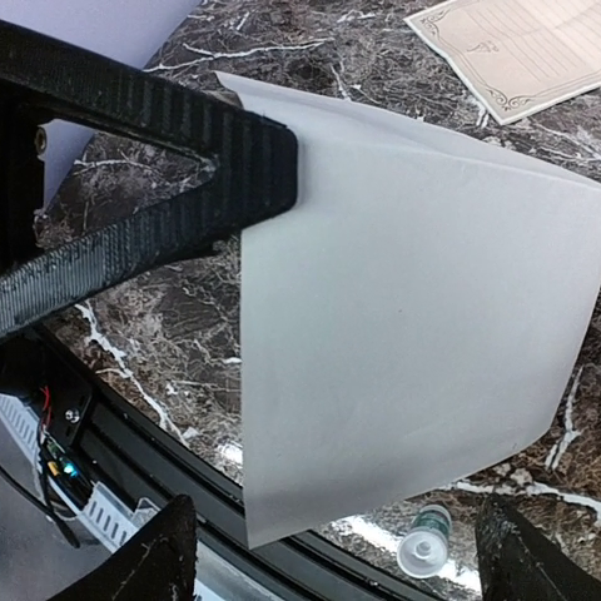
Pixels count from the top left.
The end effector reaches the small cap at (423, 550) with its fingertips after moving 2 inches right, 3 inches down and 2 inches forward.
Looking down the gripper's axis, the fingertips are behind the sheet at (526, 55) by 14 inches.
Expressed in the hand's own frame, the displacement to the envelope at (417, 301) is 1 inch right, 2 inches up and 1 inch forward.
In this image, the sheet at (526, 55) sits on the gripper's right.
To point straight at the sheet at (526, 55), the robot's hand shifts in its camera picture up.
